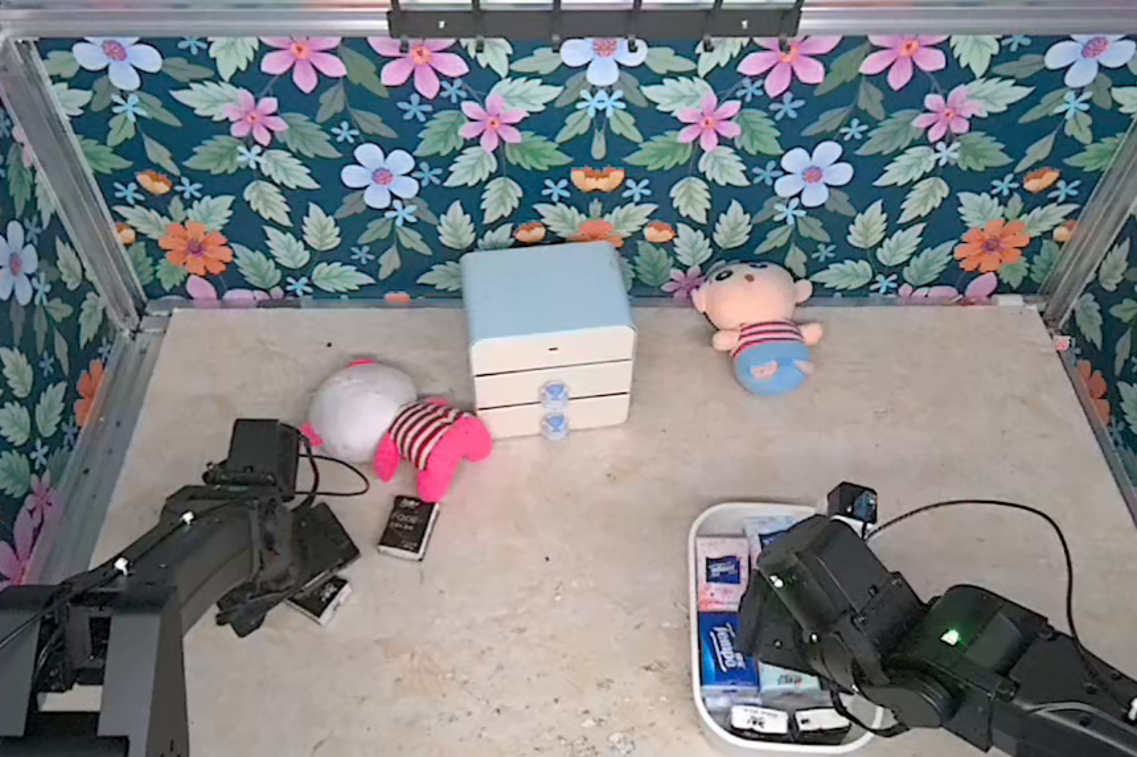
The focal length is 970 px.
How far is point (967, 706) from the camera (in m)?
0.543
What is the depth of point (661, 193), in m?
1.139
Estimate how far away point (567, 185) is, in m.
1.135
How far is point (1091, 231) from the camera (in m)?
1.148
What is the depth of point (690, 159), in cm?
110.6
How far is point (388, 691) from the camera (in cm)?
91.4
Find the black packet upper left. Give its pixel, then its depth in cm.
(411, 525), 100.6 cm
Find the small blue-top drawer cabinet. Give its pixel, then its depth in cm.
(551, 325), 99.0 cm
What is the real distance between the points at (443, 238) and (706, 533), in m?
0.498
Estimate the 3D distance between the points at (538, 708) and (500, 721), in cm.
3.8
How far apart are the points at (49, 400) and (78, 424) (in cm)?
6.7
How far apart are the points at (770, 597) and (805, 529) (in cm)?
10.1
